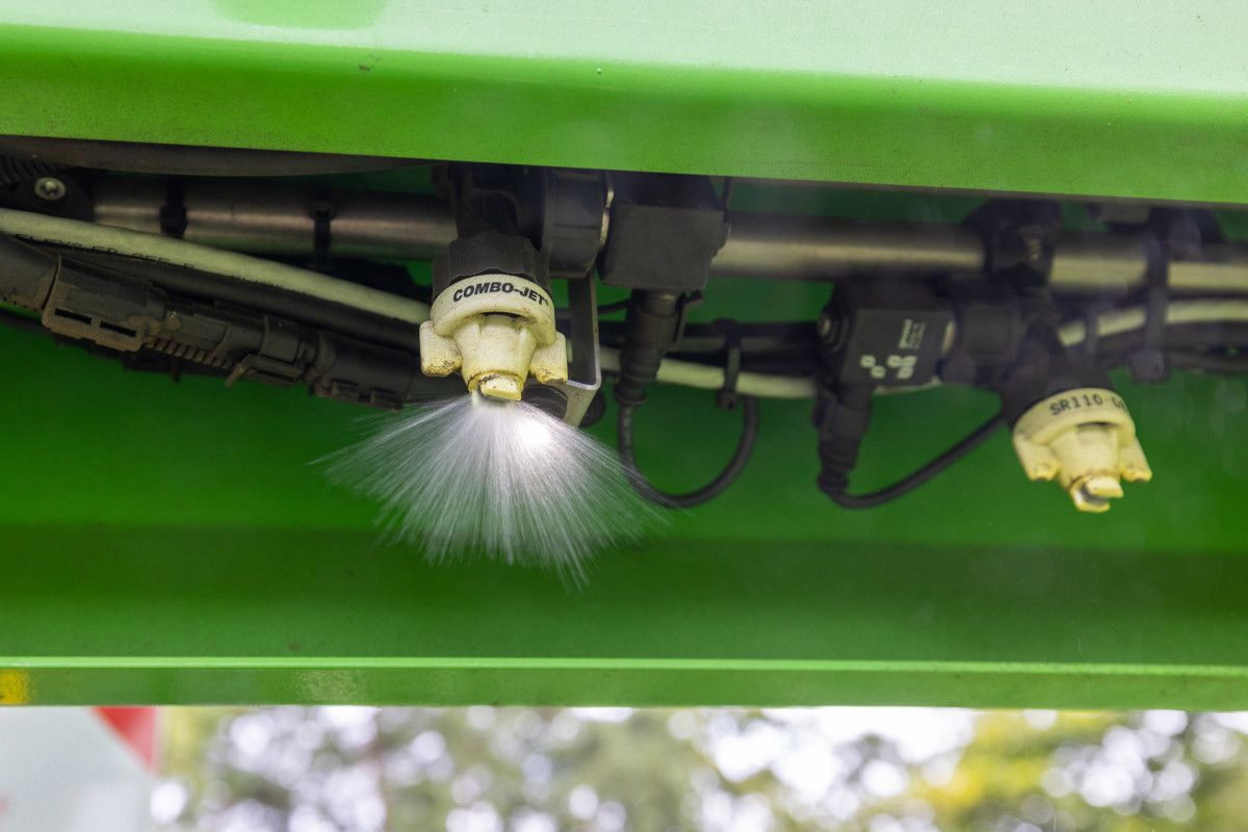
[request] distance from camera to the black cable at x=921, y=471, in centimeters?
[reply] Close to 79.5 centimeters.
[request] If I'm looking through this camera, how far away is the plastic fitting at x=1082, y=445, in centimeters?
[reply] 71.3 centimeters.
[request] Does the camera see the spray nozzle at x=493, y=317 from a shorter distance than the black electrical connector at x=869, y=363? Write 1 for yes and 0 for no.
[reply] 1
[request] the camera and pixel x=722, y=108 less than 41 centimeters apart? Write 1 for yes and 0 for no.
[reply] 0
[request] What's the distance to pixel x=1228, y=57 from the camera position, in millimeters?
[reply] Looks like 581 millimeters.
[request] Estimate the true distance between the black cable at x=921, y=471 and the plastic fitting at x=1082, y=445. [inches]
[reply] 3.8 inches or so.
